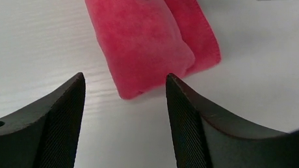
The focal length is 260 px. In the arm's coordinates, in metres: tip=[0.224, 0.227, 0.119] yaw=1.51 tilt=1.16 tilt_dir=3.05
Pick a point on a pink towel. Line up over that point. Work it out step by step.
Pink towel: pixel (138, 37)
Going straight down, the gripper lands at: (123, 88)
Gap right in the picture ≈ 0.012 m
Gap up in the picture ≈ 0.039 m
Picture right, in the arm's axes = (cos(yaw), sin(yaw)) = (cos(1.51), sin(1.51)) = (0.061, 0.998)
Picture up, in the arm's axes = (-sin(yaw), cos(yaw)) = (-0.998, 0.061)
Move = gap right · picture right + gap up · picture up = 0.012 · (0.061, 0.998) + 0.039 · (-0.998, 0.061) = (-0.038, 0.014) m
Goal = tip + move = (0.224, 0.227) + (-0.038, 0.014) = (0.186, 0.241) m
Distance to move = √((-0.038)² + 0.014²) = 0.040 m
Lined up already (within 0.02 m)? 0.040 ≥ 0.02, so no
